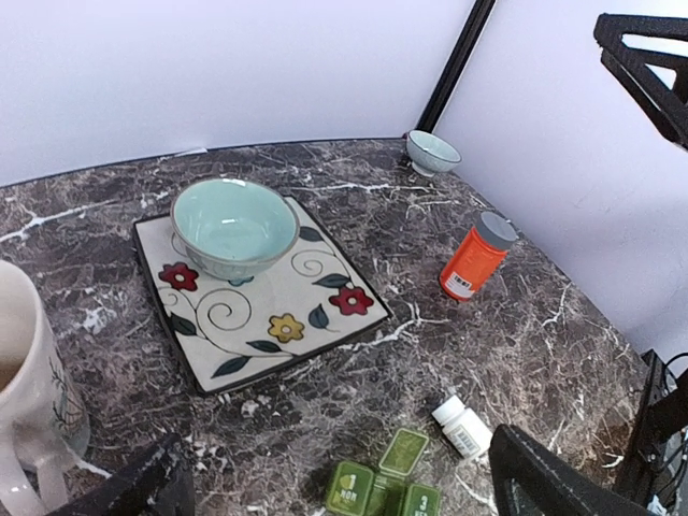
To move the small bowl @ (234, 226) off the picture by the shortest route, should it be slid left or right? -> Left
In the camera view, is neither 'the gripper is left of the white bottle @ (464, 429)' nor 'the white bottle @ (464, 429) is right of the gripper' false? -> Yes
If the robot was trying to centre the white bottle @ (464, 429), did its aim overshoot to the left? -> Yes
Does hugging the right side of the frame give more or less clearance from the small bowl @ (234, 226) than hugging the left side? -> More
